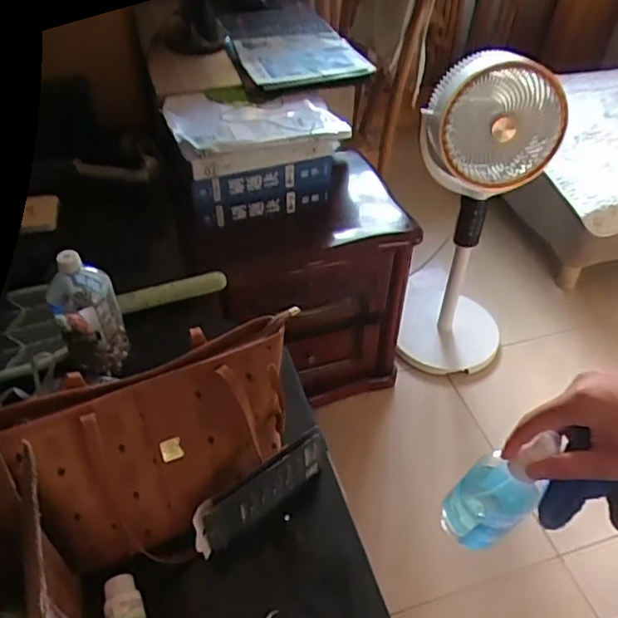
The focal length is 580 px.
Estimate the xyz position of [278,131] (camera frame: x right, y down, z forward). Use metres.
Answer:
(-0.057, -0.331, 1.083)

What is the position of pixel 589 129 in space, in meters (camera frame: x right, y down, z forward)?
(0.841, -0.540, 1.739)

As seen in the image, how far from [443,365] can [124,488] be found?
1.12 m

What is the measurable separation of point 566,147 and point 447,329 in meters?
0.62

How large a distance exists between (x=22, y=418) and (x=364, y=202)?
829 mm

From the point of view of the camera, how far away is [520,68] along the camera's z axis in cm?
113.9

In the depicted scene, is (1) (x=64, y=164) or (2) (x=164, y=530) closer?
(2) (x=164, y=530)

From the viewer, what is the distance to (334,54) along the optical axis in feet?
4.00

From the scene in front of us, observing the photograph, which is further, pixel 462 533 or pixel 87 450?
pixel 87 450

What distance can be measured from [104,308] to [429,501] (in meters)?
1.08

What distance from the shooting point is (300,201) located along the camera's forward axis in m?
1.19

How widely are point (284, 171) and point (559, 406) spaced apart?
0.81 m

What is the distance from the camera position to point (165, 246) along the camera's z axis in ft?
4.42

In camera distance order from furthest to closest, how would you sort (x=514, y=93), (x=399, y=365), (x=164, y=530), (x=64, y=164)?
1. (x=399, y=365)
2. (x=64, y=164)
3. (x=514, y=93)
4. (x=164, y=530)

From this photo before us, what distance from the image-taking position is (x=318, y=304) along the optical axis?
127.1cm

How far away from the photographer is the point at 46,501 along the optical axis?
623 millimetres

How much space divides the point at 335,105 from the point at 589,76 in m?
1.33

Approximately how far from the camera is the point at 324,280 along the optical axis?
1.23m

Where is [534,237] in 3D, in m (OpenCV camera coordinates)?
(0.629, -0.201, 1.618)

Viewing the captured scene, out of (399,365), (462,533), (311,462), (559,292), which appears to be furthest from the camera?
(559,292)

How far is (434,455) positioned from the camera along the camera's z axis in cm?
155.9

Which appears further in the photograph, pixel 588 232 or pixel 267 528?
pixel 588 232

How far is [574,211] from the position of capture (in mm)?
1565
